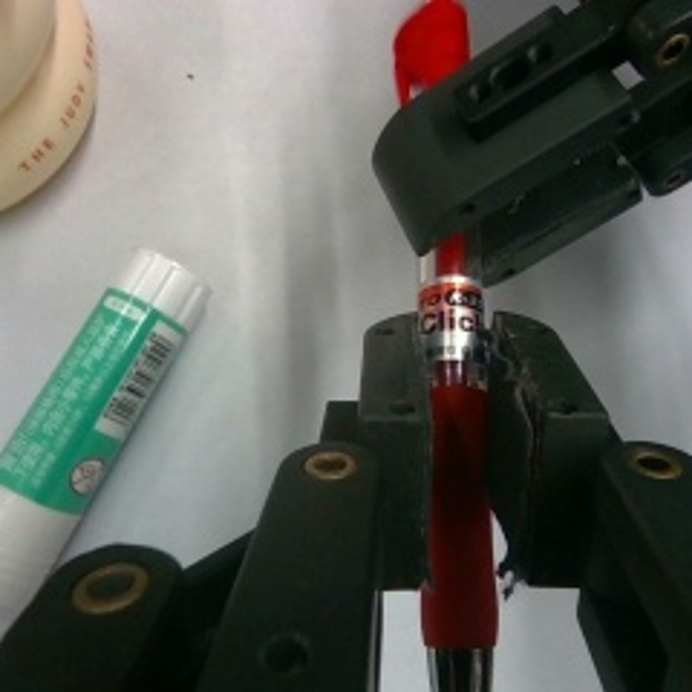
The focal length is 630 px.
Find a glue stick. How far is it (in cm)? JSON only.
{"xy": [18, 517], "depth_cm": 15.2}
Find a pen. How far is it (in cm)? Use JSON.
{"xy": [431, 38], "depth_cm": 10.7}
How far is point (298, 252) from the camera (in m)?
0.201
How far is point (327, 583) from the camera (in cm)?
5.4
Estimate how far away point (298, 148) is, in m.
0.209
